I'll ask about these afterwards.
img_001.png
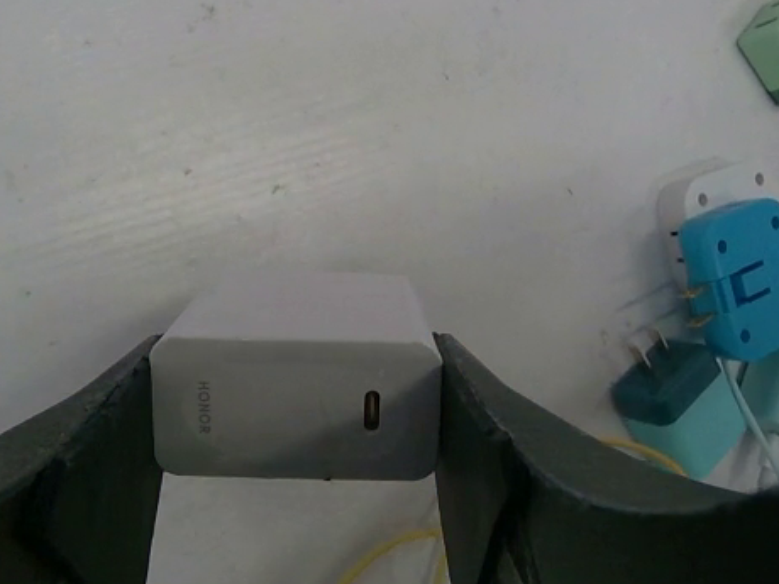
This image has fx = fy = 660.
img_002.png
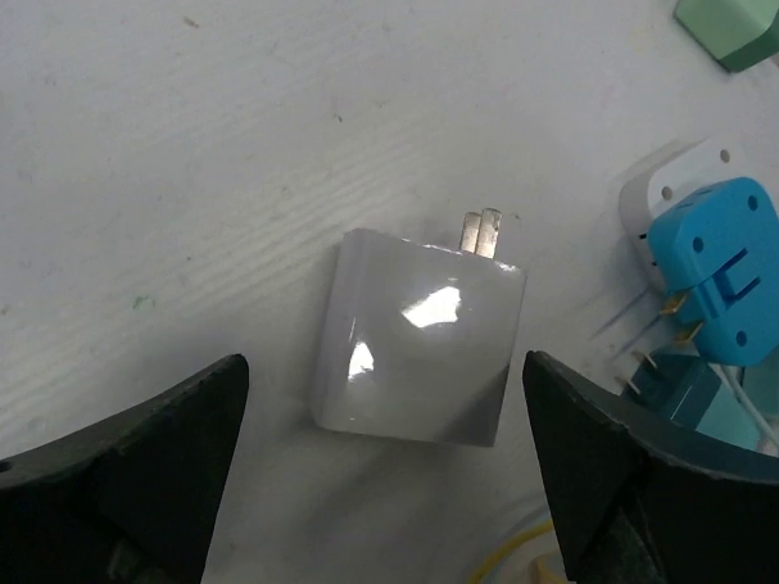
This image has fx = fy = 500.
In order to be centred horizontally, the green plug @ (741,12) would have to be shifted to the left.
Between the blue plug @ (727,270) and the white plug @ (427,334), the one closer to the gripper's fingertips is the white plug.
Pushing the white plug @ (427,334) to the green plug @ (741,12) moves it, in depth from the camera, farther
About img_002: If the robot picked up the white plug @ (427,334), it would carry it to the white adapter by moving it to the right in the frame.
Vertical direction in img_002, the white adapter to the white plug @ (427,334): down.
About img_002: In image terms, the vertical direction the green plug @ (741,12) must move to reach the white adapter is down.
